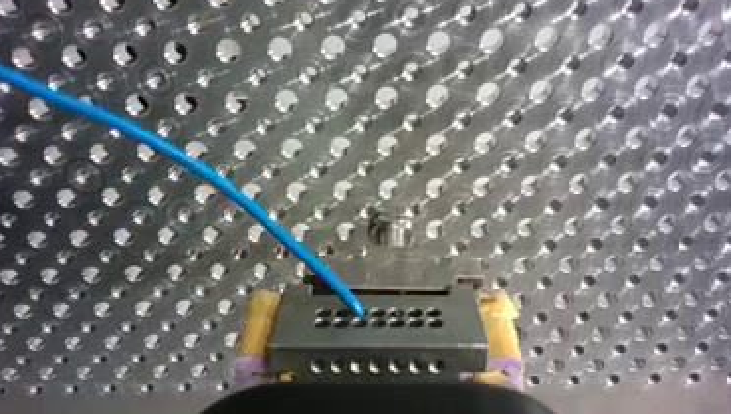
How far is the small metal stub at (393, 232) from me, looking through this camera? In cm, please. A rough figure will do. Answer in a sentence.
It's 25 centimeters away.
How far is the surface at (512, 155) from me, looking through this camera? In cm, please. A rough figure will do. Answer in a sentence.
It's 25 centimeters away.
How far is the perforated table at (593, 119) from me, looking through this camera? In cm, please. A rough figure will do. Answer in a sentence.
It's 24 centimeters away.
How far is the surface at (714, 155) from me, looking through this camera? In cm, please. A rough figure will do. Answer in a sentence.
It's 24 centimeters away.
